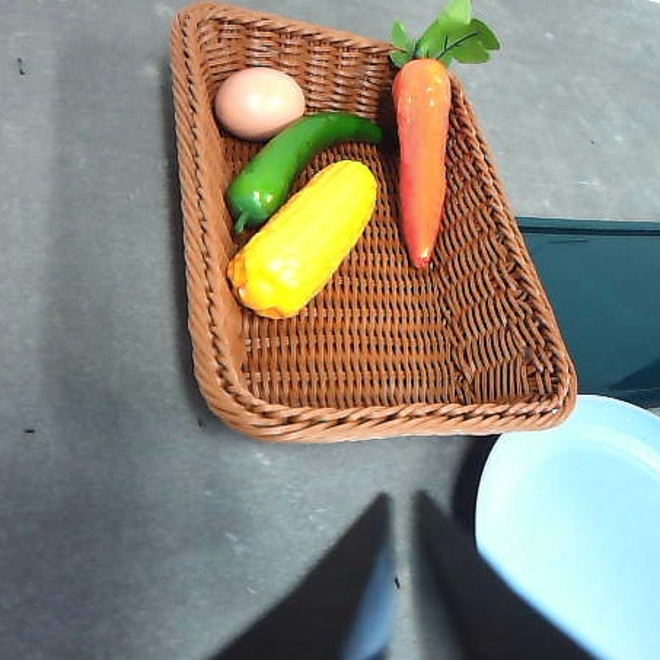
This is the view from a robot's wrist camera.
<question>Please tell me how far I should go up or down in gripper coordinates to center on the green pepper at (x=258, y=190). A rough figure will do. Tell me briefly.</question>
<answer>It's 1 inch up.</answer>
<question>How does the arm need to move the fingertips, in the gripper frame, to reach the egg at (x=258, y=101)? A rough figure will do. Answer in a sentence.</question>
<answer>Measured from the fingertips in the gripper frame, the egg at (x=258, y=101) lies 4 inches to the left, 3 inches up and 13 inches forward.</answer>
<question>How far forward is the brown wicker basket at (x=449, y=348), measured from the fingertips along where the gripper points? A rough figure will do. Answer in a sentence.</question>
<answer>The forward distance from the fingertips along the gripper's axis to the brown wicker basket at (x=449, y=348) is 11 inches.</answer>
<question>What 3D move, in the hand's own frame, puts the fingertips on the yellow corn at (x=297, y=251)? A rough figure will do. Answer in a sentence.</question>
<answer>My fingers reach the yellow corn at (x=297, y=251) once I move 2 inches to the left, 0 inches up and 9 inches forward.</answer>
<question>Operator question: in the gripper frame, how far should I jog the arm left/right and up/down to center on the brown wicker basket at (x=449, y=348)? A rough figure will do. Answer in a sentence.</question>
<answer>The gripper should go 1 inch to the right and 3 inches down.</answer>
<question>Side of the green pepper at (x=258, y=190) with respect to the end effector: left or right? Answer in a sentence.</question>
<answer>To grasp the green pepper at (x=258, y=190), the jaws have to slide left.</answer>
